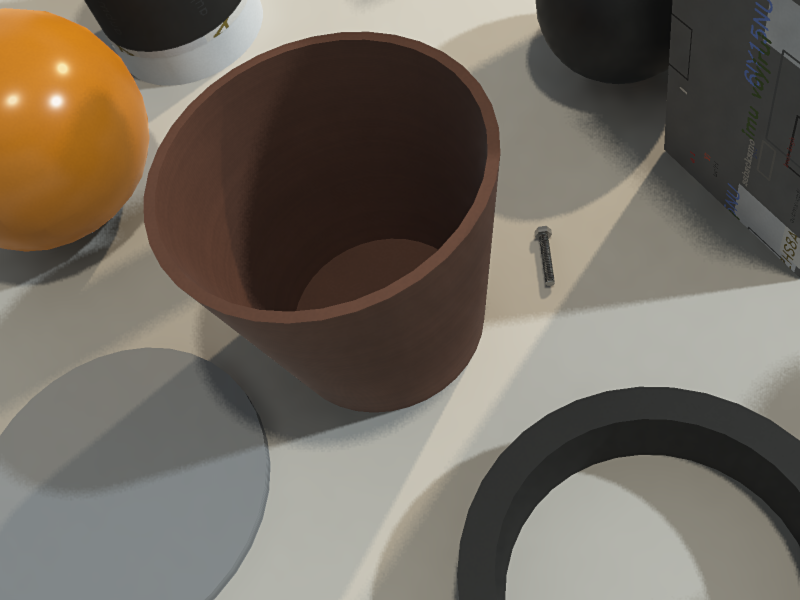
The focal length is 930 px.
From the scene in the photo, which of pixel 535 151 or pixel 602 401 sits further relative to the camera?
pixel 535 151

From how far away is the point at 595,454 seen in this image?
0.248 m

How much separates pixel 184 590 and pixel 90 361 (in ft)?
0.284

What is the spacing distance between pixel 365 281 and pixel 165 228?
0.081 metres

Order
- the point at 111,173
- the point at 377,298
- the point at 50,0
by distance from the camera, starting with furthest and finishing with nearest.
1. the point at 50,0
2. the point at 111,173
3. the point at 377,298

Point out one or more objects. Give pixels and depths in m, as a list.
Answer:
- bolt (546, 254): 0.288 m

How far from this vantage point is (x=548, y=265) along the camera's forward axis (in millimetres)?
286

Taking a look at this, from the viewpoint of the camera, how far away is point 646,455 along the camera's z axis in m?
0.252

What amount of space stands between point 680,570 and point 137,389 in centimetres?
16.9

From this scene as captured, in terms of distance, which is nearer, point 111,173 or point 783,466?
point 783,466

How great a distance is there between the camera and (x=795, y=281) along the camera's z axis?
0.886ft

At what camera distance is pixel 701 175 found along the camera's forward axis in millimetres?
290

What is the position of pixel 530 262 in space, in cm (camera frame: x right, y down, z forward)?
(4.1, -1.2, 29.2)

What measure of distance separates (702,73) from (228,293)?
0.144 meters

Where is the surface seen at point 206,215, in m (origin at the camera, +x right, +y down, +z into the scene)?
(-0.053, -0.023, 0.254)

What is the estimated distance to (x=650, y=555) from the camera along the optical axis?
0.783 feet

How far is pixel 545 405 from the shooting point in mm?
266

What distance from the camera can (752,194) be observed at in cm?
26.8
